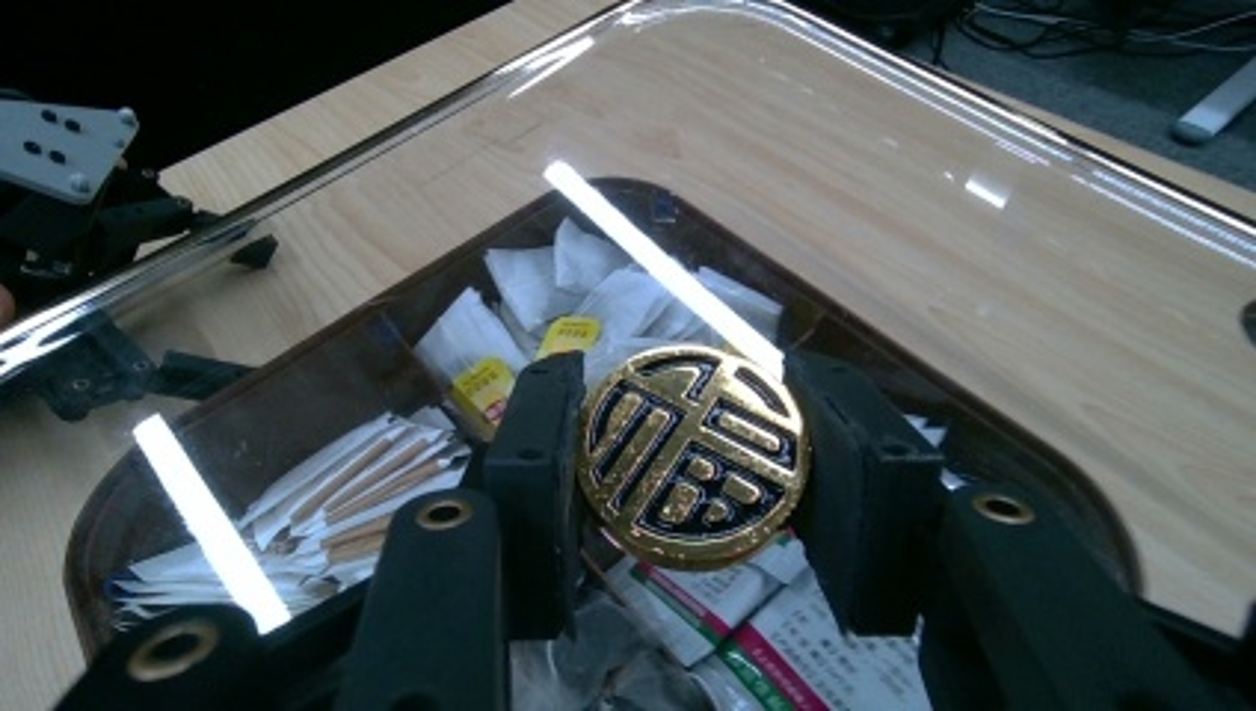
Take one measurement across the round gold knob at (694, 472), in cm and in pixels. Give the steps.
Physical span ~ 3.3 cm
Endpoints: (694, 345), (694, 567)
Apparent span = 567 - 345 = 222 px
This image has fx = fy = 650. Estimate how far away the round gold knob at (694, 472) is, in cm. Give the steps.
Distance = focal length * physical span / apparent span = 650 * 3.3 / 222 = 9.7 cm
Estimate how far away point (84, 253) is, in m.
0.282
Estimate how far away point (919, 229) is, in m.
0.343
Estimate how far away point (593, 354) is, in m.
0.242
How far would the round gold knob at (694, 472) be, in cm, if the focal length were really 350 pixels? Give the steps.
Distance = focal length * physical span / apparent span = 350 * 3.3 / 222 = 5.2 cm
